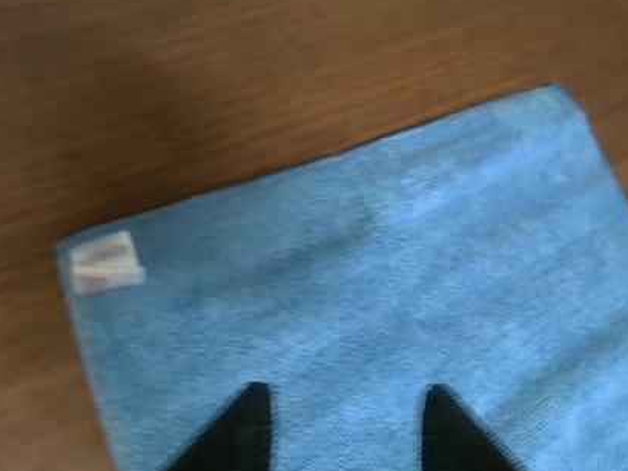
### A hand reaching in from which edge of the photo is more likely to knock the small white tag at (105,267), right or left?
left

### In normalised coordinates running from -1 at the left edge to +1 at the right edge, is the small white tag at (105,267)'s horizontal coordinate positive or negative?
negative

